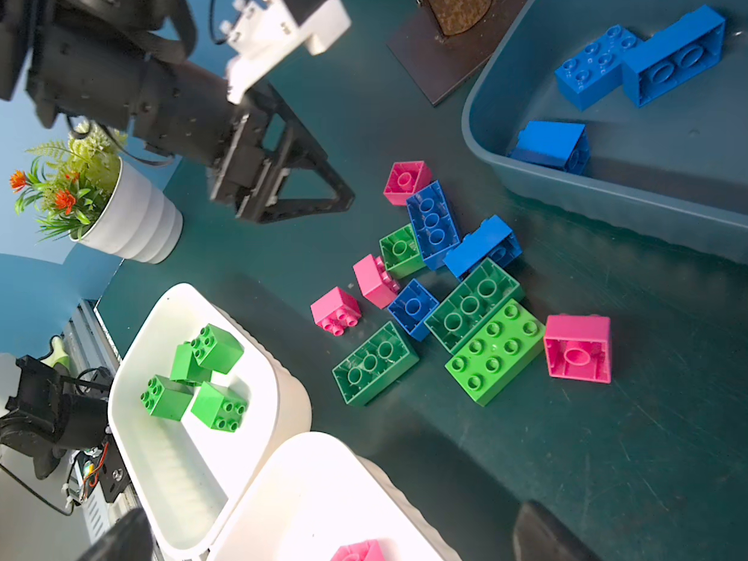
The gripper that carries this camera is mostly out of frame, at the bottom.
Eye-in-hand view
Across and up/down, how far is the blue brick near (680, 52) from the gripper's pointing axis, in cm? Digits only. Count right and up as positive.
[23.2, 10.1]
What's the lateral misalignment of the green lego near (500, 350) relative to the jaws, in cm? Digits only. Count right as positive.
11.8
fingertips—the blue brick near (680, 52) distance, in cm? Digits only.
34.4
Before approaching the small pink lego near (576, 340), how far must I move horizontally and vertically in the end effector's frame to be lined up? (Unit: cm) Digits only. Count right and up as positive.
[14.9, -4.1]
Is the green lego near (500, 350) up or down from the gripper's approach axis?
down
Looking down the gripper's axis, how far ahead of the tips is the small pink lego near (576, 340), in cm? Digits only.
13.5
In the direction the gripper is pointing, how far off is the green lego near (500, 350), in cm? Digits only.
15.9
